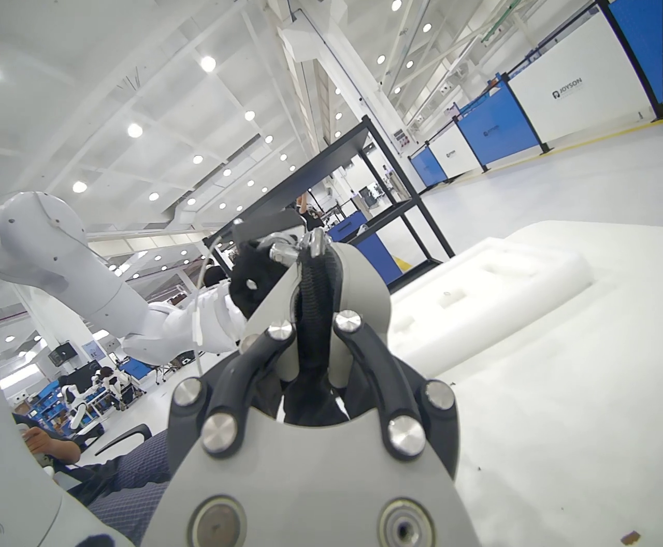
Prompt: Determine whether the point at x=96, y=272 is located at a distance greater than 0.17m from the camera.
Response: Yes

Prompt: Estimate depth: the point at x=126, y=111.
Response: Approx. 3.73m

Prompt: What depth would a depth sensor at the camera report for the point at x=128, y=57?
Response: Approx. 3.14m

